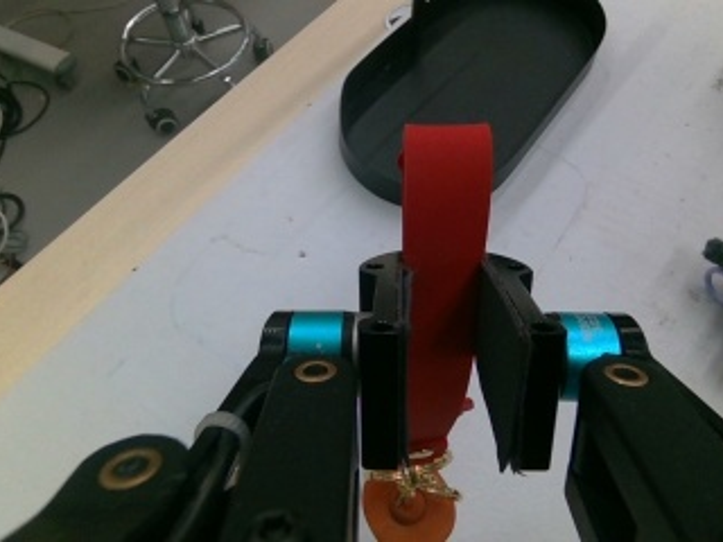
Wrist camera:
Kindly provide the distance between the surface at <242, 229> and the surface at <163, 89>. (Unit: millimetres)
That's roughly 1125mm.

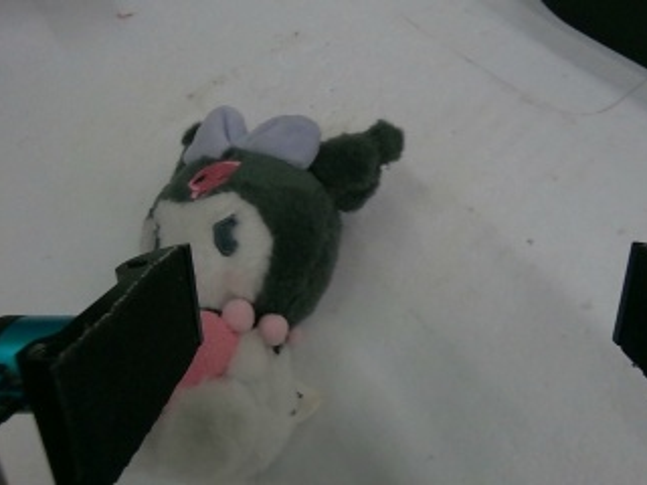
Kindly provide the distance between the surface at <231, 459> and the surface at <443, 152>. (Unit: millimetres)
That's roughly 150mm.

